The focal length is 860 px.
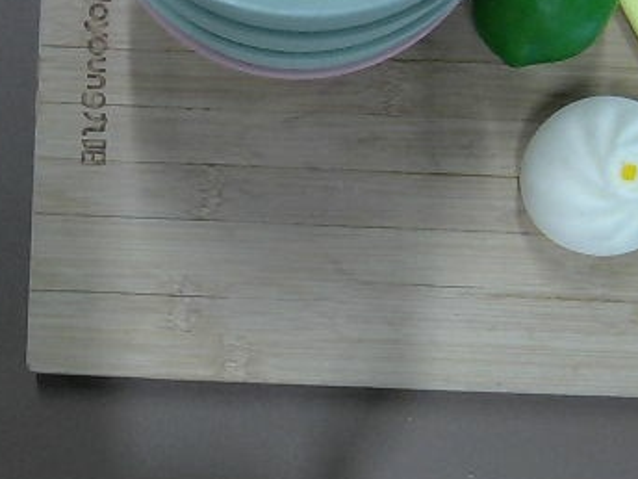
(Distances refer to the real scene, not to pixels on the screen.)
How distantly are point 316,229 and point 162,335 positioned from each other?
0.244 ft

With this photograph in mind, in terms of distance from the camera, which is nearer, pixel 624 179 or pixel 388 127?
pixel 624 179

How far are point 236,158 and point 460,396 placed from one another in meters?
0.13

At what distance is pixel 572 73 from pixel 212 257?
0.523 ft

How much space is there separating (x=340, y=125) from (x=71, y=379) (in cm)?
15.1

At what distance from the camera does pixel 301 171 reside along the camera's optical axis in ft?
1.12

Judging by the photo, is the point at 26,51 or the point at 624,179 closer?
the point at 624,179

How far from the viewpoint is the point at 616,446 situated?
359 millimetres

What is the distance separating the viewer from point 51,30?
1.101ft

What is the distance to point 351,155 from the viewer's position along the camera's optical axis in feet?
1.12

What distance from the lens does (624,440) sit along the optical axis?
1.177ft

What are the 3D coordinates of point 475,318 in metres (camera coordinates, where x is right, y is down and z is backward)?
(0.062, 0.031, -0.348)

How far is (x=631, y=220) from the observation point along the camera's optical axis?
32.0 cm

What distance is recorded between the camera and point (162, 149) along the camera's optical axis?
1.106ft

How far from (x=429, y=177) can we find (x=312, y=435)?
4.52 inches

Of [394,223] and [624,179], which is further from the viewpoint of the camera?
[394,223]

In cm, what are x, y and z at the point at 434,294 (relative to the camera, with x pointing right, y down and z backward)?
(4.6, 2.2, -34.6)

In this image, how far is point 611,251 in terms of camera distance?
0.33 metres

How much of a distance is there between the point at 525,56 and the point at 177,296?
159mm

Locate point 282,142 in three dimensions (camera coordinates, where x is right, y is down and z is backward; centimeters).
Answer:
(-1.5, -3.9, -34.1)

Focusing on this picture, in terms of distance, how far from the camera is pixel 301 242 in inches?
13.45
